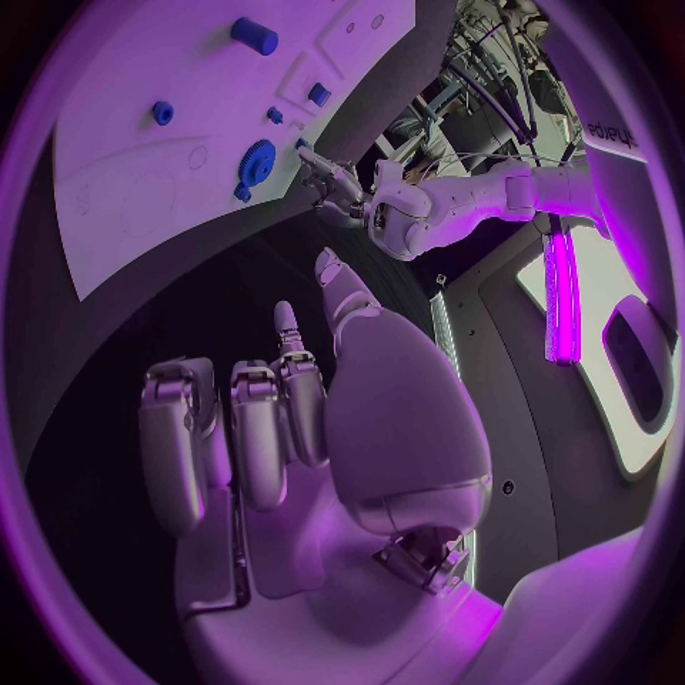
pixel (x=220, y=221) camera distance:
0.263 m.
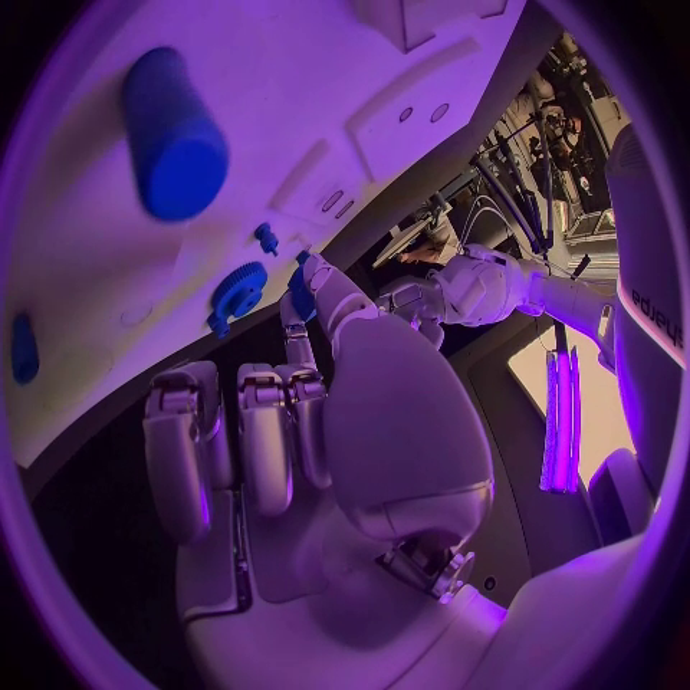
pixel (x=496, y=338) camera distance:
2.187 m.
